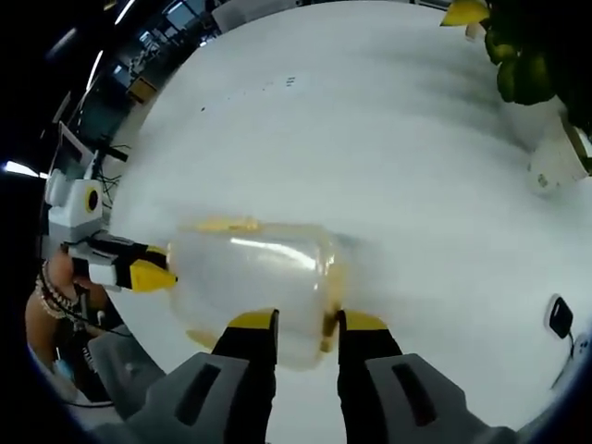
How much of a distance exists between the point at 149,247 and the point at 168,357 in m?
0.257

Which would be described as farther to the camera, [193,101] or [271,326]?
[193,101]

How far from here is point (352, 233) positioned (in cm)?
19.0

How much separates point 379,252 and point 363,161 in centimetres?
10.0

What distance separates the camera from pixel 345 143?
0.210 metres

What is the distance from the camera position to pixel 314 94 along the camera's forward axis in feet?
0.789

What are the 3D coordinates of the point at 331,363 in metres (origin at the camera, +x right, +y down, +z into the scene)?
(0.029, 0.148, 0.169)

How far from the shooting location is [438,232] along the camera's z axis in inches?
6.36

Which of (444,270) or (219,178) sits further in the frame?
(219,178)

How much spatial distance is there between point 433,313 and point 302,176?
0.676 ft

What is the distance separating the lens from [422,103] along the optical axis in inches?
7.36

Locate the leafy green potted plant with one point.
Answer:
(532, 55)

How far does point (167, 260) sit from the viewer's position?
0.623 feet

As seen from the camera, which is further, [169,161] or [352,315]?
[169,161]

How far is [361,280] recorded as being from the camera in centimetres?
17.9

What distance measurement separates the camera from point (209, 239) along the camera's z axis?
18.2 centimetres

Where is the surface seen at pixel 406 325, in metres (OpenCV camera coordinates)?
(0.100, 0.098, 0.155)

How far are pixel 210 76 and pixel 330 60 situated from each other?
35.4 centimetres
